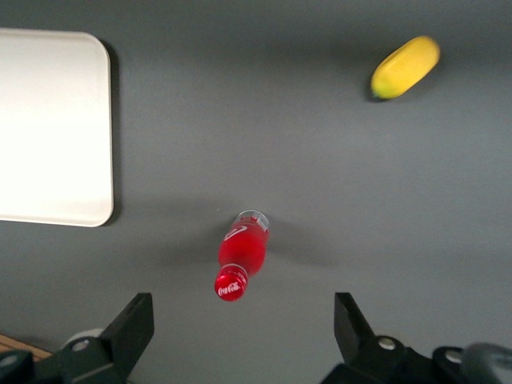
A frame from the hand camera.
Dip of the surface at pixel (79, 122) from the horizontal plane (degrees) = 1
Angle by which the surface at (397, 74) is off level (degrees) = 25
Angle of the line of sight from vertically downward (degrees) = 10
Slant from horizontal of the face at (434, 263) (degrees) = 0
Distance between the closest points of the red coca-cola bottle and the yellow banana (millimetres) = 211
